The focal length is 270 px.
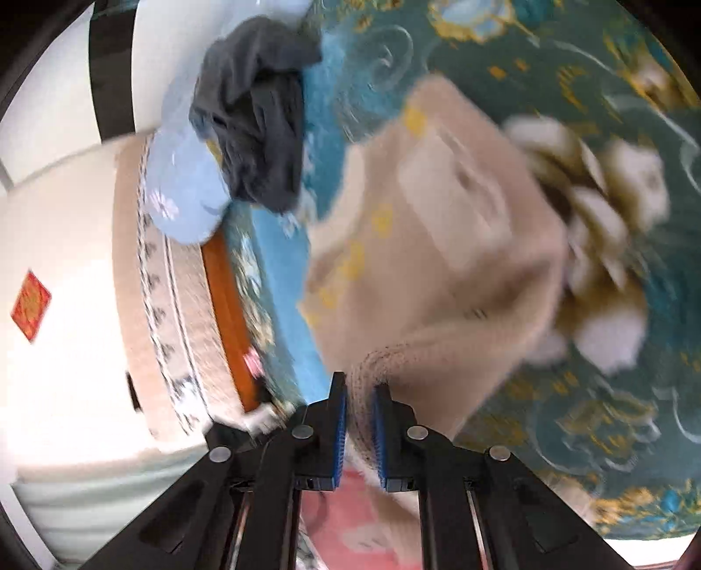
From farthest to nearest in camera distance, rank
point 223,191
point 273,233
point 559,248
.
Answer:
point 223,191
point 273,233
point 559,248

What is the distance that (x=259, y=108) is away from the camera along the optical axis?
0.30 m

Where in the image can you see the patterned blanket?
[614, 430]

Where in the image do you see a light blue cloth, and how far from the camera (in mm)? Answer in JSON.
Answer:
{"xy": [184, 184], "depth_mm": 724}

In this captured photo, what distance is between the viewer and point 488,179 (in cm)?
10.6

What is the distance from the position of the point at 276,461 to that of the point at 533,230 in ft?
0.45

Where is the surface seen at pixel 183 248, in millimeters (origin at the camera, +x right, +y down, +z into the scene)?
(-793, -270, 1042)

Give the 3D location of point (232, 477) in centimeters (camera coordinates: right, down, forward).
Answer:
(-3.4, 4.7, 5.7)

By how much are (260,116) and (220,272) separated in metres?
0.95

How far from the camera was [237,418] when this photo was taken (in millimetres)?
1018

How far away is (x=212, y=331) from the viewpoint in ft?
3.44

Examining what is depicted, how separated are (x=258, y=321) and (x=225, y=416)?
472 mm

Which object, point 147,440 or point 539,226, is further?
point 147,440

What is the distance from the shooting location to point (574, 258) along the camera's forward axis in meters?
0.12

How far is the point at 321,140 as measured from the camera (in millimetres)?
311

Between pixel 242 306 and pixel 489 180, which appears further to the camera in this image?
pixel 242 306

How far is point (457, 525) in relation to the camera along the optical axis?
0.04 meters

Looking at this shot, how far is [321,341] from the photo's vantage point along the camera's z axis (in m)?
0.33

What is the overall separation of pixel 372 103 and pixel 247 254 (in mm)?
734
